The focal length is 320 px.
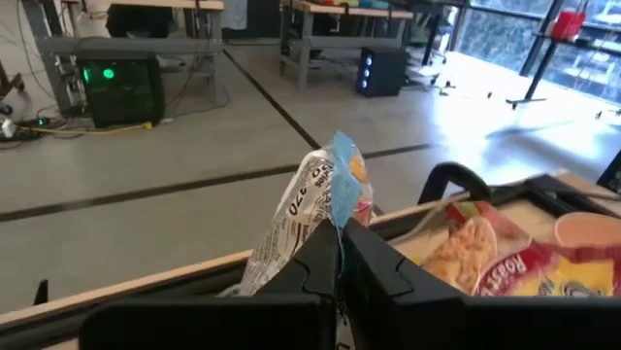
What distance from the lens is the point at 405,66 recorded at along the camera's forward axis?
3.404 meters

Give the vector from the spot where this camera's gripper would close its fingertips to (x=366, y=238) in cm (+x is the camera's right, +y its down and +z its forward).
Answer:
(0.5, -0.2, -2.3)

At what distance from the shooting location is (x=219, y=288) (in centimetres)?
30.4

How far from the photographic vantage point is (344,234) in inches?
3.62

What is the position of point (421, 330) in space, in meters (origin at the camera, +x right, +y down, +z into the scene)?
(0.016, 0.022, 0.046)

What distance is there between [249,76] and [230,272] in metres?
3.650

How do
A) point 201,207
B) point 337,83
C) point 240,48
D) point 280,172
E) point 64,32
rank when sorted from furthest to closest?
1. point 240,48
2. point 337,83
3. point 64,32
4. point 280,172
5. point 201,207

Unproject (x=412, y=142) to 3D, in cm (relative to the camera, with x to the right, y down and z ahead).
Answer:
(84.1, -29.9, 263.0)

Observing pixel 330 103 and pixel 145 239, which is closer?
pixel 145 239

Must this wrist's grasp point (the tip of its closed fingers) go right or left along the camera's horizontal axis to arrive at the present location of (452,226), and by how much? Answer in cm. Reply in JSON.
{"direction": "right", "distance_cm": 9.1}

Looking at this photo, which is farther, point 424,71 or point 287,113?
point 424,71

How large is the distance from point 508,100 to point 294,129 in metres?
2.791

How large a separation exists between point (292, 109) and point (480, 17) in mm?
3612

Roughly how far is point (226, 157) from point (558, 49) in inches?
169.01

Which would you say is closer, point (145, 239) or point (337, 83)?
point (145, 239)

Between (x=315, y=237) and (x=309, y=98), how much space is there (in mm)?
3263

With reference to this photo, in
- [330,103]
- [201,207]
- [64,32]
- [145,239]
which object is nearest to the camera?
[145,239]

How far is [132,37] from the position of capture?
2426 millimetres

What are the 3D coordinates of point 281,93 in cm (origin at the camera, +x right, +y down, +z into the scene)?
(-31.8, -87.6, 327.2)

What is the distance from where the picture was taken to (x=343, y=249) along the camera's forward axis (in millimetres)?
89

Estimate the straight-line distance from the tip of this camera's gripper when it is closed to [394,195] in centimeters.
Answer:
192.8

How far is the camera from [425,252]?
15.20 inches

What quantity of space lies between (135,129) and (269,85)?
1.556m

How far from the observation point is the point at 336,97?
11.006ft

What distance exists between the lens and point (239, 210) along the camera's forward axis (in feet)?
5.588

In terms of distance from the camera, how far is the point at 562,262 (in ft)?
0.670

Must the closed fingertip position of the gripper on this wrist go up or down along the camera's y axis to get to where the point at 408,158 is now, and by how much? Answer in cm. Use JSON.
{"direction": "up", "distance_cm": 16.5}
